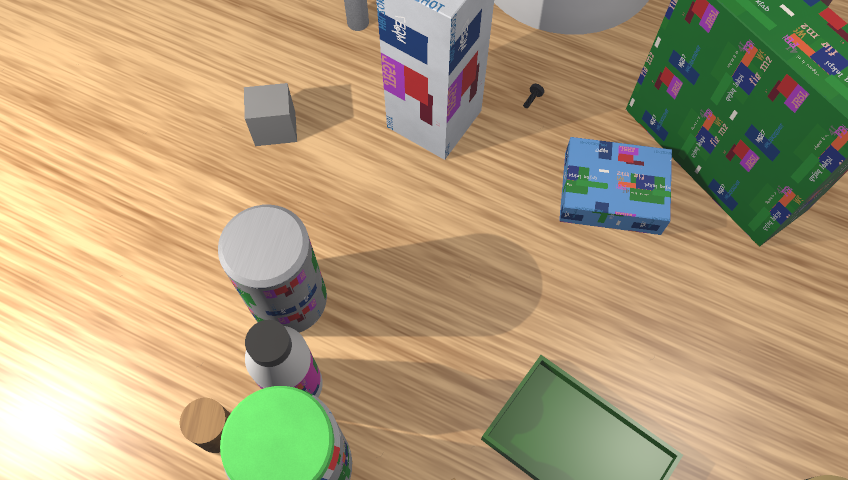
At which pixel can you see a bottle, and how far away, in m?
(281,358), 0.532 m

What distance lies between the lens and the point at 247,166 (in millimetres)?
729

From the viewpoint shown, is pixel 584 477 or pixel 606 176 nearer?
pixel 584 477

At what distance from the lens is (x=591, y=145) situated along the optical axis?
702 millimetres

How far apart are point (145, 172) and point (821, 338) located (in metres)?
0.617

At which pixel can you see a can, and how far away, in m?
[273, 266], 0.556 m

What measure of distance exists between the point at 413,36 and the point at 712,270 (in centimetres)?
33.1

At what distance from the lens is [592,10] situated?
75.7 cm

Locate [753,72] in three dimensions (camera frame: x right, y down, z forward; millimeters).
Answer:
(245, -125, 580)

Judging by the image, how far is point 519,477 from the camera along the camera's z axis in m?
0.615

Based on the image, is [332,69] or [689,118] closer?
[689,118]

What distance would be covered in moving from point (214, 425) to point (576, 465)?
28.2cm

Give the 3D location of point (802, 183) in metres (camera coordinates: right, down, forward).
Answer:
(0.292, -0.044, 0.602)

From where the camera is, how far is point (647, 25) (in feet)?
2.608

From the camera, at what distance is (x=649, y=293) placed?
2.221ft

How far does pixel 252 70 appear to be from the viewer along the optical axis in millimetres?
773

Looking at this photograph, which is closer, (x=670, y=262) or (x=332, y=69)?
(x=670, y=262)

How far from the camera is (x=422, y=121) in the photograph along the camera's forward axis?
2.280ft

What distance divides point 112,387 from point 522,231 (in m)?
0.373
